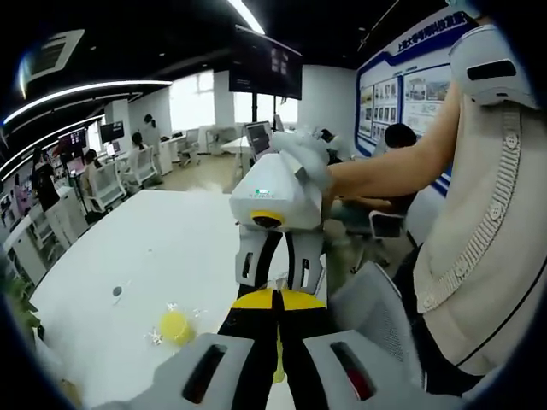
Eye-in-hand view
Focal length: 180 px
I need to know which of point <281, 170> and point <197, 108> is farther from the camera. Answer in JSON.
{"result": "point <197, 108>"}
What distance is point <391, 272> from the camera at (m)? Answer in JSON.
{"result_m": 1.35}
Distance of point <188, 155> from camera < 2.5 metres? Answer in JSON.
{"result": false}
